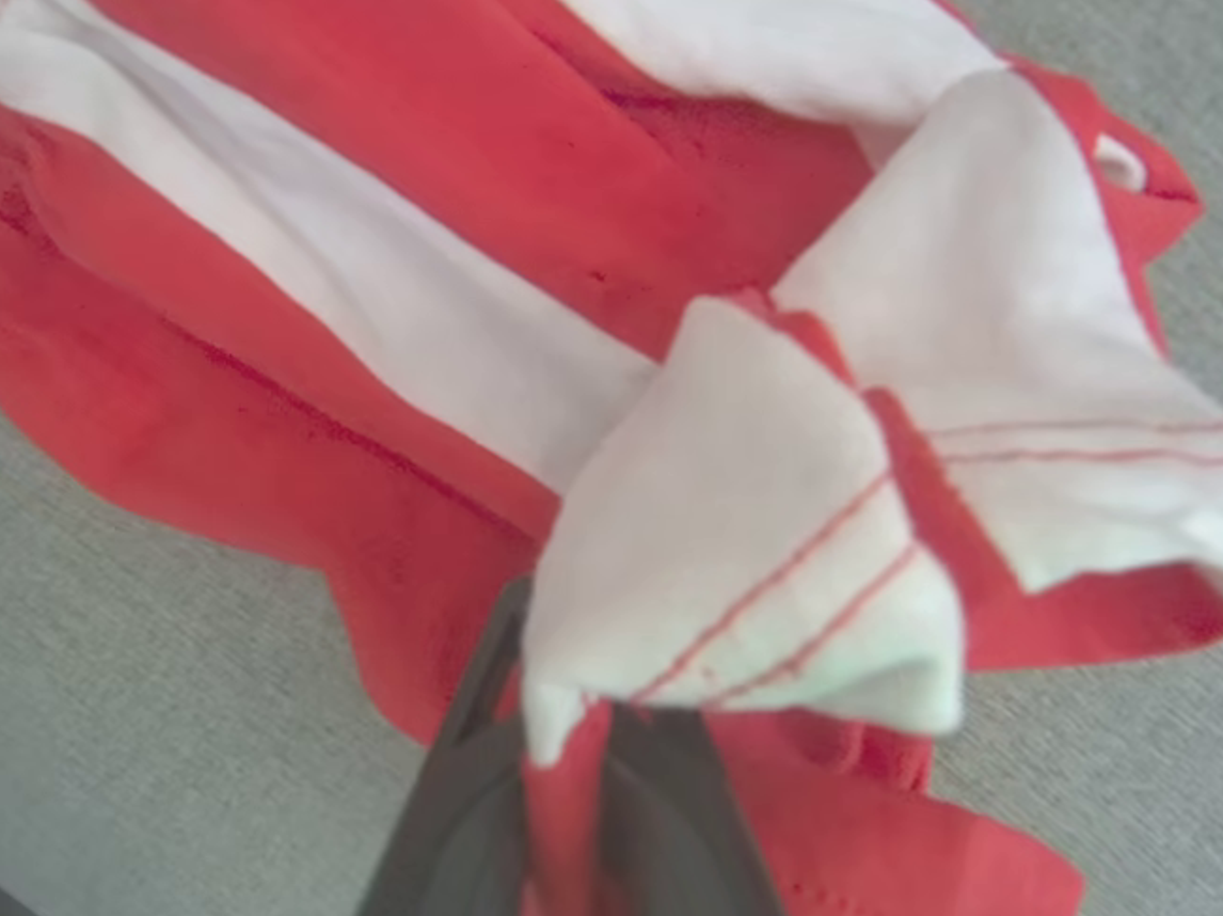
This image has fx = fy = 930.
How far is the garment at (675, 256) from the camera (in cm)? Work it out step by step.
True span ≈ 12.9 cm
Edge pixels: (323, 573), (949, 11)
Span in the image = √((949 − 323)² + (573 − 11)²) = 841 px
Depth = focal length × true span / span in the image = 930 × 12.9 / 841 = 14.3 cm
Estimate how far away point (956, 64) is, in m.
0.131
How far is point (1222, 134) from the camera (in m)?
0.160
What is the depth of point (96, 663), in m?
0.184
